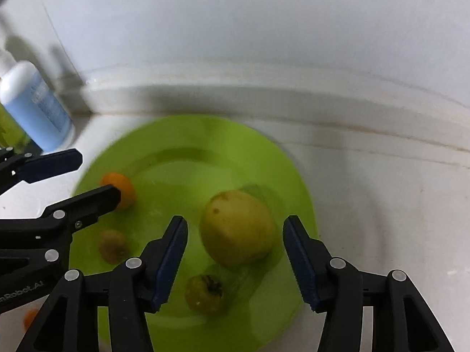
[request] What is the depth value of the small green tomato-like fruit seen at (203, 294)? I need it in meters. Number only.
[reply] 0.118
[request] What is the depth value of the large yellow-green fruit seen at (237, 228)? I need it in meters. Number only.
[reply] 0.123
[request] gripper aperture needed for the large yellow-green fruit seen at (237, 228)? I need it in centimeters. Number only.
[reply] 4.7
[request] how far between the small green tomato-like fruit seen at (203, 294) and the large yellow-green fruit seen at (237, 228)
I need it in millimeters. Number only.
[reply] 49
